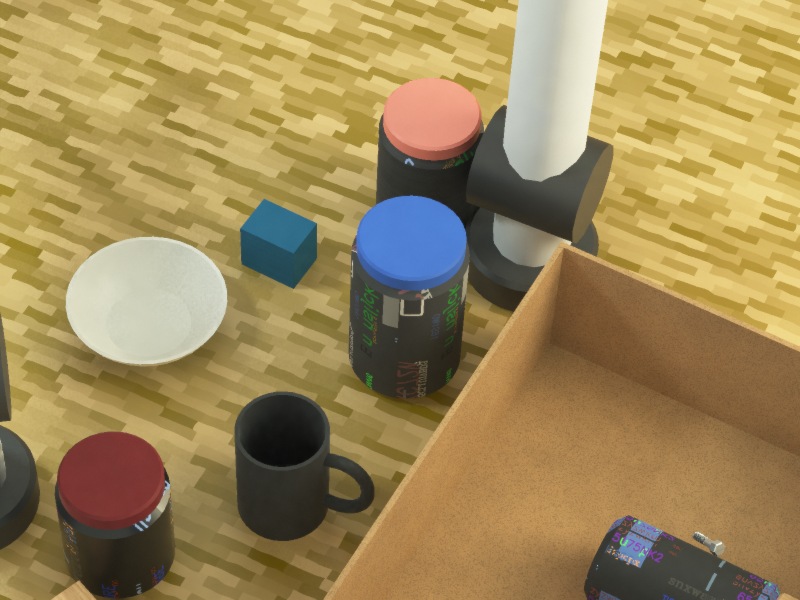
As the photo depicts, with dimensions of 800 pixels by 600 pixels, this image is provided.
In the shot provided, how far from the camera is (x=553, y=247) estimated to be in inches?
67.89

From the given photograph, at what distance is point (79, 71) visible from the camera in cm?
189.5

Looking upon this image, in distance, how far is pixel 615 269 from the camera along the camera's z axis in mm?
1631

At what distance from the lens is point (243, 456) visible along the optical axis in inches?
61.30

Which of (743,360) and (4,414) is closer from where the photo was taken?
(4,414)

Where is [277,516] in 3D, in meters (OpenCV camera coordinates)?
(-0.087, 0.153, 1.595)

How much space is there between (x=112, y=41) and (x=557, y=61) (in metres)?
0.51

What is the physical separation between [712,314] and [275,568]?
1.184 feet

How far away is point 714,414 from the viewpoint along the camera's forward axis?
5.556 ft

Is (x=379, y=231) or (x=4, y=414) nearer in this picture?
(x=4, y=414)

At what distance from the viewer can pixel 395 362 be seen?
165.9 centimetres

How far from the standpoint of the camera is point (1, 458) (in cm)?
158.3

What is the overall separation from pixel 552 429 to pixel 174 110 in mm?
436

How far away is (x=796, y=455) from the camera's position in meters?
1.68

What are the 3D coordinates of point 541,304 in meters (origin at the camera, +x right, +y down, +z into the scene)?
(0.104, 0.003, 1.653)

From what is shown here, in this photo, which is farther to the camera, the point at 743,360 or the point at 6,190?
the point at 6,190

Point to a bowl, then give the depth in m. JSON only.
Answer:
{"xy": [146, 301], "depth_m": 1.744}

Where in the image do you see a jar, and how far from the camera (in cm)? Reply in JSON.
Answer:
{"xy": [407, 296], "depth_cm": 159.8}

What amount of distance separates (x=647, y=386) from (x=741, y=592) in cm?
23.1
